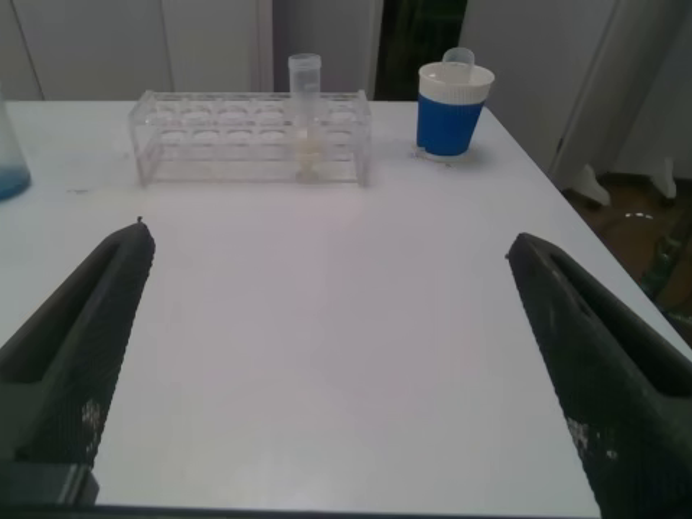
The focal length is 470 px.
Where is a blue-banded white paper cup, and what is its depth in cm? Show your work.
Location: (454, 88)
Edge pixels: (454, 156), (456, 63)
Apparent size = √((456 − 454)² + (156 − 63)²) = 93 px
Actual size ≈ 9.8 cm
Depth = focal length × actual size / apparent size = 470 × 9.8 / 93 = 49.5 cm
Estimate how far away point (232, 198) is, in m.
0.470
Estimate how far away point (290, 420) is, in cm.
28.0
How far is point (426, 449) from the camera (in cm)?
26.5
